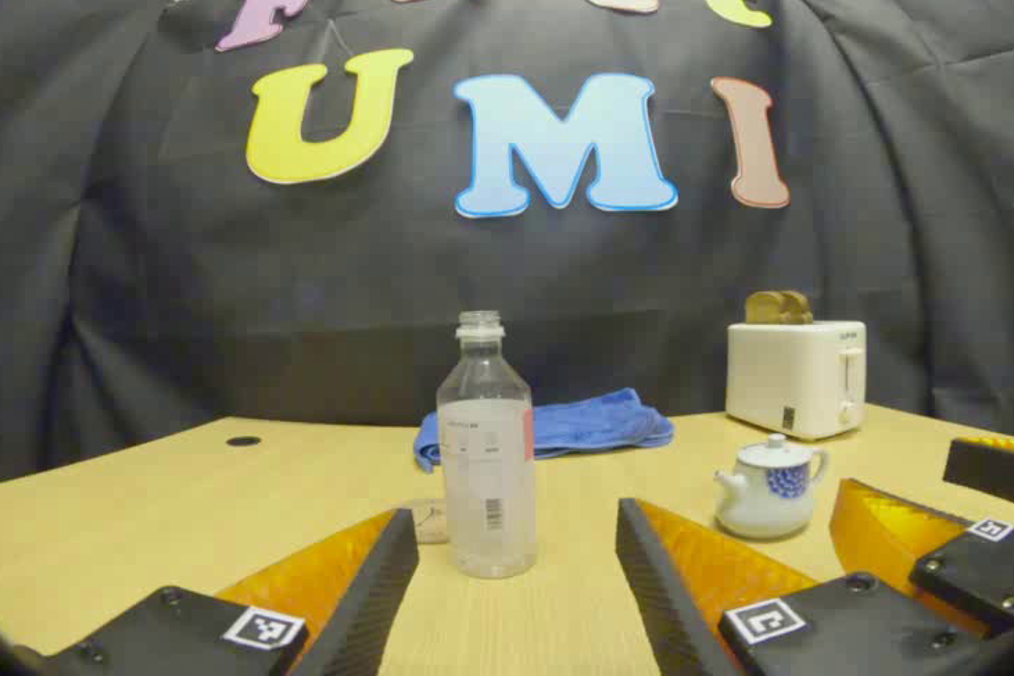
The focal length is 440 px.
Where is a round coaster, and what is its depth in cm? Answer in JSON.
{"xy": [425, 508], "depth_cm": 40.6}
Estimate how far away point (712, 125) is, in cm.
75.5
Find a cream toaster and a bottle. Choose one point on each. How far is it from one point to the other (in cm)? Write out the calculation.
Cream toaster: at (795, 374), depth ~ 50.8 cm
Bottle: at (486, 397), depth ~ 27.4 cm
Gap across the image ~ 41.2 cm
Depth gap = 50.8 - 27.4 = 23.4 cm
Total distance = sqrt(gap across the image**2 + depth gap**2) = sqrt(41.2**2 + 23.4**2) = 47.4 cm
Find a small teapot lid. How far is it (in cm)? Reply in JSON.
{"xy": [770, 453], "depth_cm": 29.6}
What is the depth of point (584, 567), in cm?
28.5
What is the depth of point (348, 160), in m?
0.739
